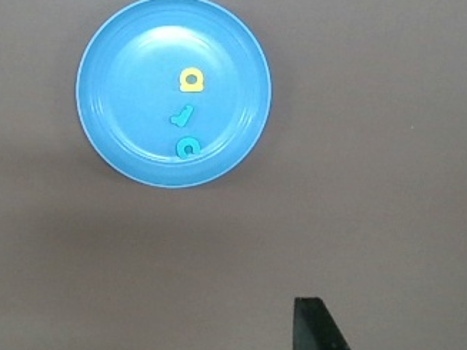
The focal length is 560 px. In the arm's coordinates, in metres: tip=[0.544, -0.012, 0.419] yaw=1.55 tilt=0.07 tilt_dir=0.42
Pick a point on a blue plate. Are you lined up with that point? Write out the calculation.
Blue plate: at (133, 66)
Where the gripper would land: (145, 100)
Gap right in the picture ≈ -0.012 m
Gap up in the picture ≈ 0.036 m
Picture right, in the arm's axes = (cos(yaw), sin(yaw)) = (cos(1.55), sin(1.55)) = (0.021, 1.000)
Picture up, in the arm's axes = (-sin(yaw), cos(yaw)) = (-1.000, 0.021)
Move = gap right × picture right + gap up × picture up = -0.012 × (0.021, 1.000) + 0.036 × (-1.000, 0.021) = (-0.036, -0.011) m
Target = tip + move = (0.544, -0.012) + (-0.036, -0.011) = (0.508, -0.023) m
Length of the move = √((-0.036)² + (-0.011)²) = 0.038 m
Lined up (within 0.02 m)? 0.038 ≥ 0.02, so no
